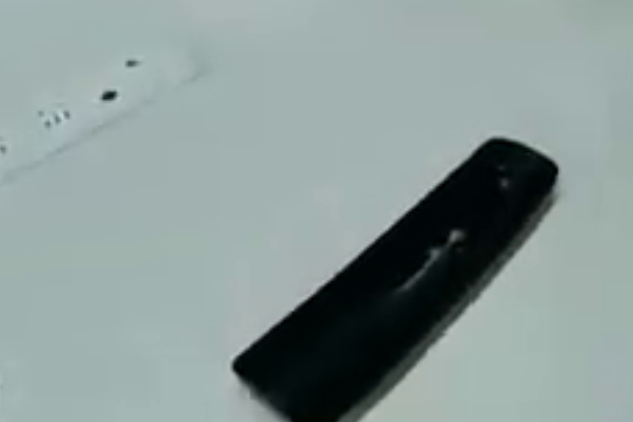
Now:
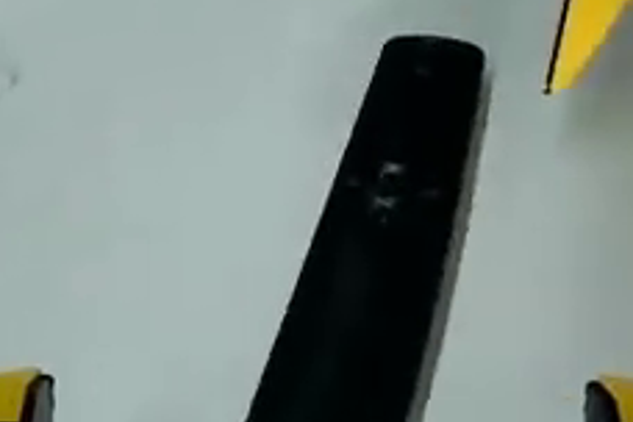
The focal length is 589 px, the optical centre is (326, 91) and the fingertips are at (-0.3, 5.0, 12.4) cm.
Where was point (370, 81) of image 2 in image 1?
[462, 162]
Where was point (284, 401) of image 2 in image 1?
[293, 347]
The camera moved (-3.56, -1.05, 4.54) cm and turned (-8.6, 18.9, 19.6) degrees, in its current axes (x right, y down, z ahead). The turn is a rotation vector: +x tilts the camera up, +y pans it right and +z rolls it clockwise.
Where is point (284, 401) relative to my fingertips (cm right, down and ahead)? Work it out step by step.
Match in image 1: (293, 347)
Lens distortion: too large to triangulate
Depth ≈ 13.2 cm
Right of the camera ≈ -1.0 cm
Down from the camera ≈ 7.7 cm
Offset = (right, down, depth) - fingertips = (-1.0, 7.7, 13.2) - (-0.3, 5.0, 12.4) = (-0.7, 2.7, 0.8) cm
Would the fingertips close on that exact spot? no
